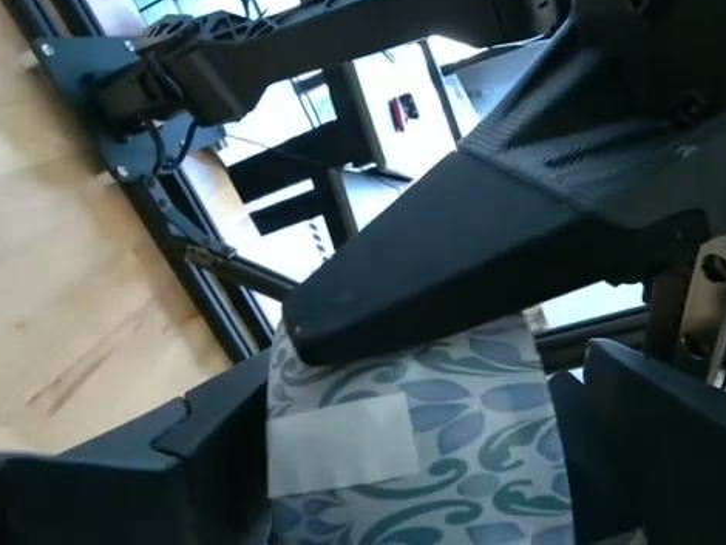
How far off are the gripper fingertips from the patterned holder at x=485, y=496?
50 millimetres.

